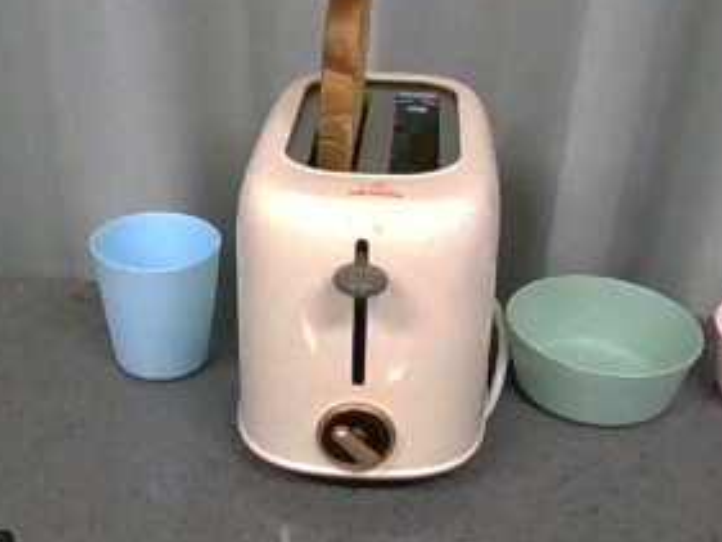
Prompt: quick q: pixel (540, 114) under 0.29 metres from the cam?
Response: No.

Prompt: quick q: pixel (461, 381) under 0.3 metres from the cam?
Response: No.

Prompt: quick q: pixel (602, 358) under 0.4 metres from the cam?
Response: No.

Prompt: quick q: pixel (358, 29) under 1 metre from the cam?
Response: Yes.

